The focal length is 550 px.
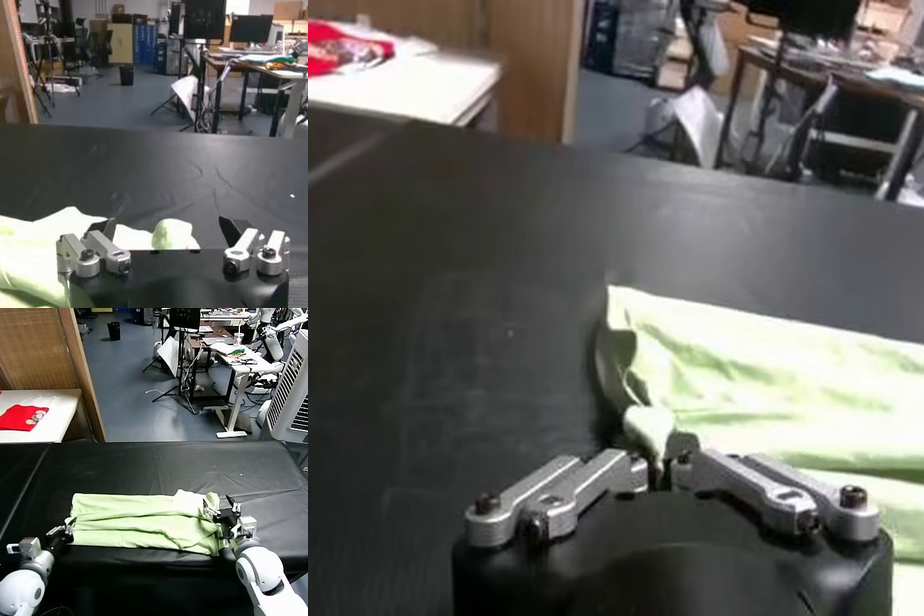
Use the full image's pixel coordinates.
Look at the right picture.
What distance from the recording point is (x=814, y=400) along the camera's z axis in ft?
0.880

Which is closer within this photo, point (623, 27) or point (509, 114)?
point (509, 114)

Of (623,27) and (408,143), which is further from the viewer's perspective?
(623,27)

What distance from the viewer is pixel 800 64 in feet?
7.620

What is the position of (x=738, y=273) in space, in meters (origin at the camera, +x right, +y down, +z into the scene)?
(0.087, -0.024, 0.386)

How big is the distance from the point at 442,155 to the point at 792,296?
328 millimetres

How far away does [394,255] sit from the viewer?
13.15 inches

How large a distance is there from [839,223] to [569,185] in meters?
0.252

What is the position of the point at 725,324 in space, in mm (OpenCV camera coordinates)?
(61, 9, 304)

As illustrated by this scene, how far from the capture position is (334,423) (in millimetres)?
217

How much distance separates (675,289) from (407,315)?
0.160 metres

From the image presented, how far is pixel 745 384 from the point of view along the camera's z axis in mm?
274

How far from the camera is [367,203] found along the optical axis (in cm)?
38.9

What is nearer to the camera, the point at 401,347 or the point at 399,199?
the point at 401,347

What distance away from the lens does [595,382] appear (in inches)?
10.32

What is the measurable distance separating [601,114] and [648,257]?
4.164 meters

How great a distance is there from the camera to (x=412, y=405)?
232 millimetres

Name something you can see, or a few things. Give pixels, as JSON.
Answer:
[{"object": "T-shirt", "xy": [883, 436]}]
